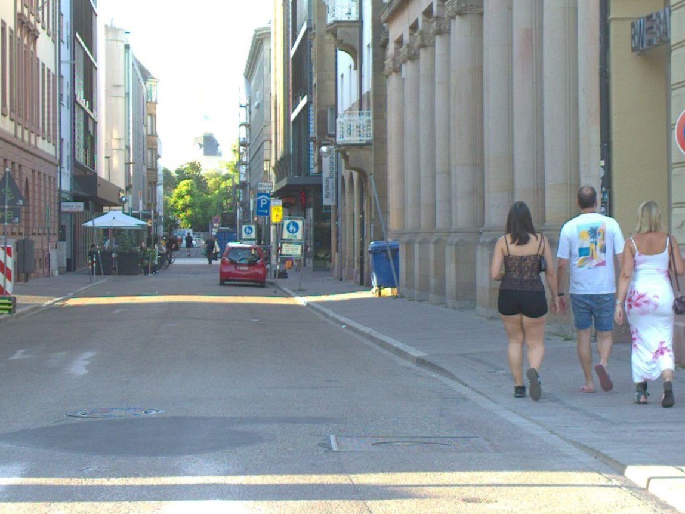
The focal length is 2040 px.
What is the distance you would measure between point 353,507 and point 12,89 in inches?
2099

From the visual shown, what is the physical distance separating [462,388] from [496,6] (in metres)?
20.5

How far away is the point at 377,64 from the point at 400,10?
12207 millimetres

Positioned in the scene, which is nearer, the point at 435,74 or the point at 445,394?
the point at 445,394

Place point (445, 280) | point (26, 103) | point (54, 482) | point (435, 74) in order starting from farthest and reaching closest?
point (26, 103), point (435, 74), point (445, 280), point (54, 482)

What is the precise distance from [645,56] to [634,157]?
3.99 ft

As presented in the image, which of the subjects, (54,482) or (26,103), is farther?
(26,103)

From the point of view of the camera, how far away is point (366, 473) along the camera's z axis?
12.3 meters

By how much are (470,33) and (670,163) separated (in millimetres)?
15242

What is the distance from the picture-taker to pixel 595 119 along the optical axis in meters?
28.7

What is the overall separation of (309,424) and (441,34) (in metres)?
30.8

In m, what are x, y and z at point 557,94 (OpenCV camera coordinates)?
(3.29, -2.47, 31.47)

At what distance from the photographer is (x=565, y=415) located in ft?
53.7

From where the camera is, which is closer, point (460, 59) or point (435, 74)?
point (460, 59)

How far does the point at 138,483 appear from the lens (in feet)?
38.9

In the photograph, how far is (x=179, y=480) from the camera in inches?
472

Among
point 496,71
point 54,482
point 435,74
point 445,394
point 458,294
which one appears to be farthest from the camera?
point 435,74

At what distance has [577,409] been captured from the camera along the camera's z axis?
16937 millimetres

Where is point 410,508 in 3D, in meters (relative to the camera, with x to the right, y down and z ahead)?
(0.36, 1.33, 10.93)

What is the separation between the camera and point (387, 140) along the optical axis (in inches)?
2356

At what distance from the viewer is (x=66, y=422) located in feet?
51.5

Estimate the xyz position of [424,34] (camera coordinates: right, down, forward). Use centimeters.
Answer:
(196, -527, 4904)

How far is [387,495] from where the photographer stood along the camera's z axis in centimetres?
1139
